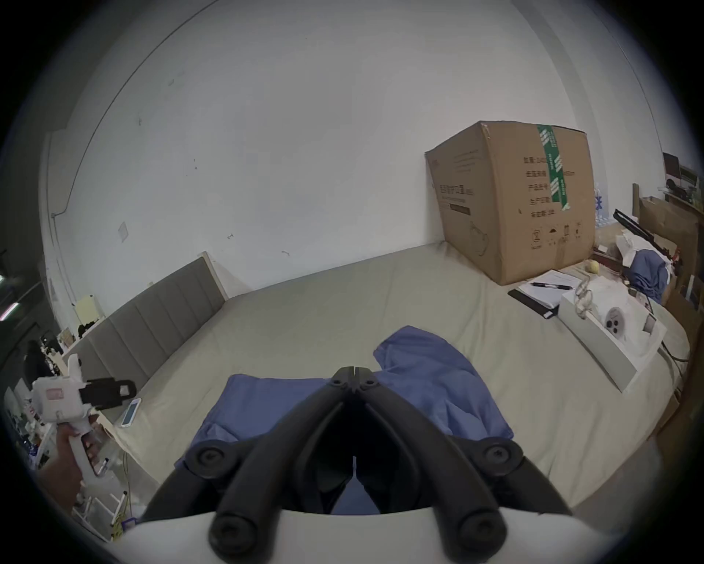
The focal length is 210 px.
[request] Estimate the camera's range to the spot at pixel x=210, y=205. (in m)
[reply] Looks like 1.103 m.
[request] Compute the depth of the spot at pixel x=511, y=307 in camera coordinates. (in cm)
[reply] 45.1 cm or so.
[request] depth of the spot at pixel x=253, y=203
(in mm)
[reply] Looks like 1097 mm.
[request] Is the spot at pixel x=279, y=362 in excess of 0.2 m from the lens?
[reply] yes
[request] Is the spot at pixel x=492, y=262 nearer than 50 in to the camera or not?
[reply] yes
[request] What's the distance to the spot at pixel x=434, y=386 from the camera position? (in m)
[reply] 0.348 m from the camera.
